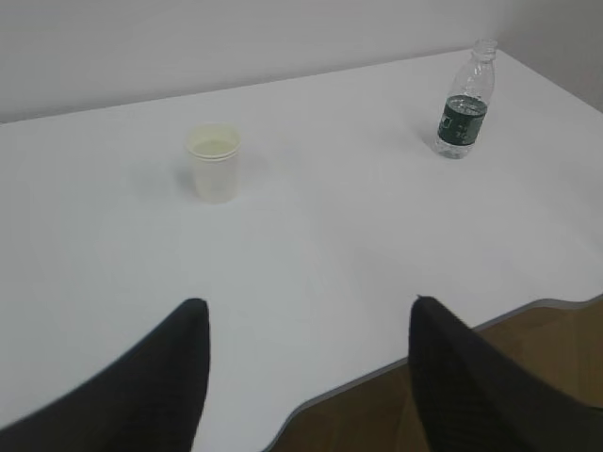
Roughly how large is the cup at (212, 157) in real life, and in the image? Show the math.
Actual span ≈ 10.3 cm
Opposite edges: (212, 123), (212, 202)
Span in pixels = 202 - 123 = 79 px
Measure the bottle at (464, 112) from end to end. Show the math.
Actual span ≈ 16.9 cm
Opposite edges: (450, 157), (487, 39)
Span in pixels = √((487 - 450)² + (157 - 39)²) = 124 px
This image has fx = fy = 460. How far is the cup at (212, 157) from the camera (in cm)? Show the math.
Distance = focal length · actual span / span in pixels = 460 · 10.3 / 79 = 60.0 cm
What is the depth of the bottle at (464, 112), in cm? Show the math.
Distance = focal length · actual span / span in pixels = 460 · 16.9 / 124 = 62.7 cm
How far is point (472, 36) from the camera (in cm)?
98.6
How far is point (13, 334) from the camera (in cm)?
45.0
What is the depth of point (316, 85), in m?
0.846
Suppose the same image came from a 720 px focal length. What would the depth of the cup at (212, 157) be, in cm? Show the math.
Distance = focal length · actual span / span in pixels = 720 · 10.3 / 79 = 93.9 cm
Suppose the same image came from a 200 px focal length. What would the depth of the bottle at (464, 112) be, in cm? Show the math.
Distance = focal length · actual span / span in pixels = 200 · 16.9 / 124 = 27.3 cm
